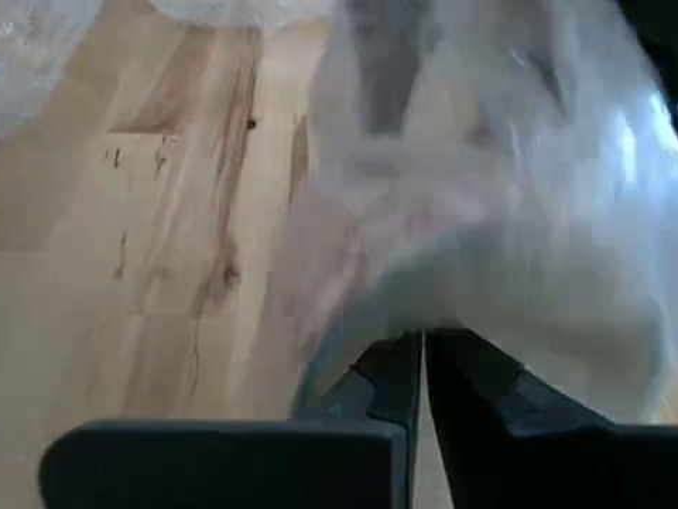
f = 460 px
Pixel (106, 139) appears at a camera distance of 25.1 centimetres.
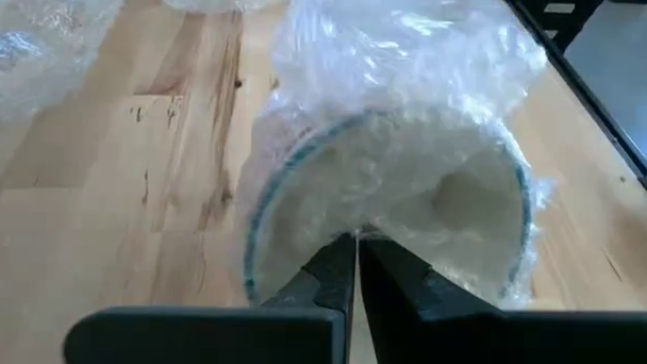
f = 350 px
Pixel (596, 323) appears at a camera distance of 3.3 centimetres.
